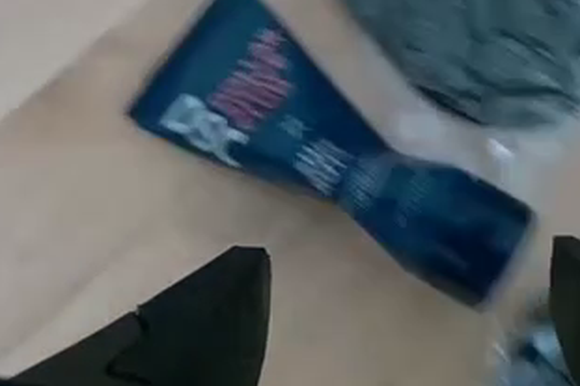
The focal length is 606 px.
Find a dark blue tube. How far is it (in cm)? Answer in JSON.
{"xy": [331, 155], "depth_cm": 13.4}
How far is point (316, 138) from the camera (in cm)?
13.5
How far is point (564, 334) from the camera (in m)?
0.10
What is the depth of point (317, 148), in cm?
13.4
